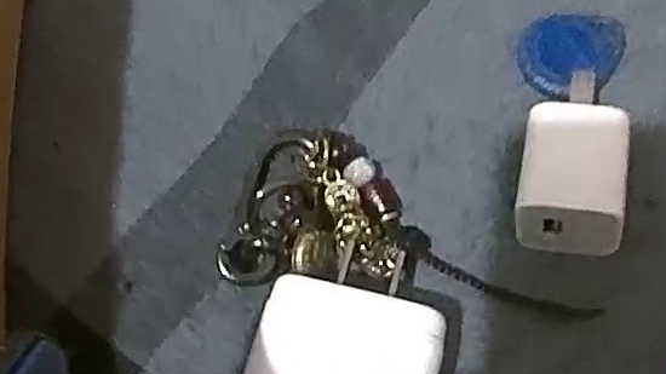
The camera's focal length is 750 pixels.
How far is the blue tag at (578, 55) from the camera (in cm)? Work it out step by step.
Physical size: about 3.1 cm
Opposite edges: (516, 53), (621, 58)
Size in the image = sqrt((621 - 516)^2 + (58 - 53)^2) = 105 px
Distance = focal length * physical size / size in the image = 750 * 3.1 / 105 = 22.1 cm
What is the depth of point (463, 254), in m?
0.19
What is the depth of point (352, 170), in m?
0.19
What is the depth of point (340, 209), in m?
0.19
